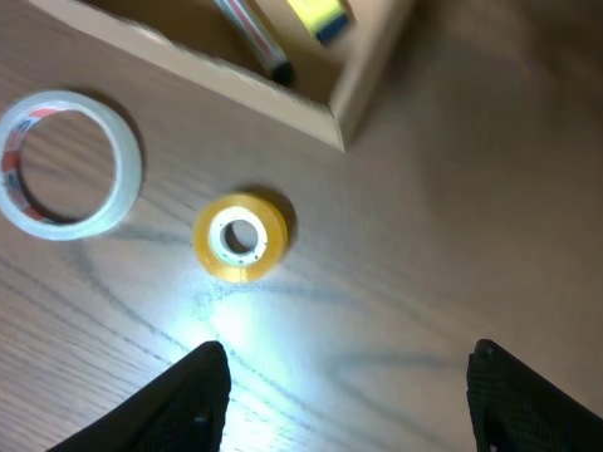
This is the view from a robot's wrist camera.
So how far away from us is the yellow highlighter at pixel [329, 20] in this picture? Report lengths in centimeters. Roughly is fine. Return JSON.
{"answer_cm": 24}

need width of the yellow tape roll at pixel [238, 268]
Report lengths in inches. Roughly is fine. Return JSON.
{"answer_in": 2}

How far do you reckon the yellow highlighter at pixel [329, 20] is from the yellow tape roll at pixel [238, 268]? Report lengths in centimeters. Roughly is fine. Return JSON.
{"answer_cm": 16}

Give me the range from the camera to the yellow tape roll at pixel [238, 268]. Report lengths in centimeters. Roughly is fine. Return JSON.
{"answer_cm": 25}

